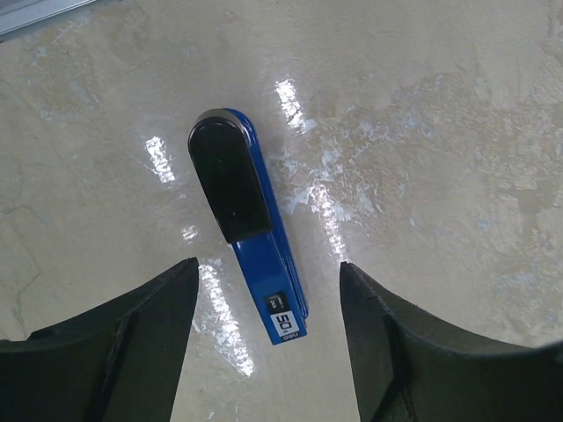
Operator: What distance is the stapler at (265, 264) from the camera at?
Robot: Somewhere near 191 millimetres.
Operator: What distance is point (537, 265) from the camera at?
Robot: Somewhere near 254 millimetres.
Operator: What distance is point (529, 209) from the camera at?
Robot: Somewhere near 247 millimetres.
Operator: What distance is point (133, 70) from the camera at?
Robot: Somewhere near 214 millimetres.
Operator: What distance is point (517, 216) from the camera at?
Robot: Somewhere near 247 millimetres.
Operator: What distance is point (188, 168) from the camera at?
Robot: Somewhere near 226 millimetres.
